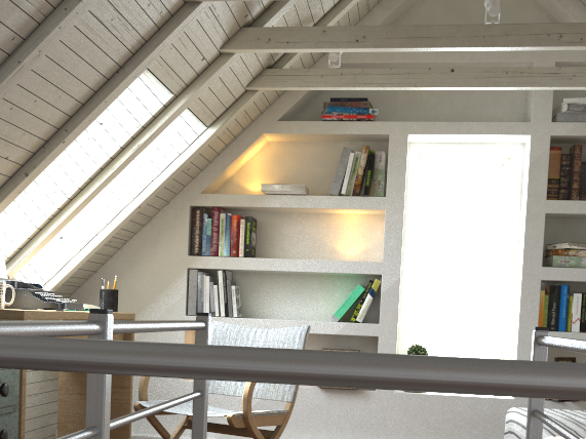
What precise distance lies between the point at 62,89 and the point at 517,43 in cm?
172

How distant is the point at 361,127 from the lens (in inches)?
190

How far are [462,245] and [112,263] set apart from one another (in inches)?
75.4

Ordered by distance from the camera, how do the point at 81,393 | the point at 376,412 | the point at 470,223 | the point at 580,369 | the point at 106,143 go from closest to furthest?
the point at 580,369
the point at 106,143
the point at 81,393
the point at 376,412
the point at 470,223

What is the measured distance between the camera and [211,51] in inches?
147

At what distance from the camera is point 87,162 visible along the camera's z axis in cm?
381

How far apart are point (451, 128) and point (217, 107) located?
1243 millimetres

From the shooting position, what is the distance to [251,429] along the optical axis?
132 inches

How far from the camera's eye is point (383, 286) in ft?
15.5

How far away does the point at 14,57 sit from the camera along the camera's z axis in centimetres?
264

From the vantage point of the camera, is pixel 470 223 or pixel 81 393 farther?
pixel 470 223

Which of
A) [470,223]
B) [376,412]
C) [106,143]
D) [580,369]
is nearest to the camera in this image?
[580,369]

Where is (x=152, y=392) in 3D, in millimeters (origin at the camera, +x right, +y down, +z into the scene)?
(-764, 932, 4804)

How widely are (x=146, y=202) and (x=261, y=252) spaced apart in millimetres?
817

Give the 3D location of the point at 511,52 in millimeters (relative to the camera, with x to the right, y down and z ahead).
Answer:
(1079, -806, 4770)

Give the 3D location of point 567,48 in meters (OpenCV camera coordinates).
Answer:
(1.03, -0.63, 3.64)

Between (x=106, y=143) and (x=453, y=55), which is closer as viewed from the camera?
(x=106, y=143)

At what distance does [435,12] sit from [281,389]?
2351 millimetres

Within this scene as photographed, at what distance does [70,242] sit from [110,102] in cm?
135

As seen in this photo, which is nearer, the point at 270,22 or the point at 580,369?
the point at 580,369

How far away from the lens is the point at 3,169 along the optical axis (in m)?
3.16

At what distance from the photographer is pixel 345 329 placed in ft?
15.5

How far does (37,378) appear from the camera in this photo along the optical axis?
4.54 m
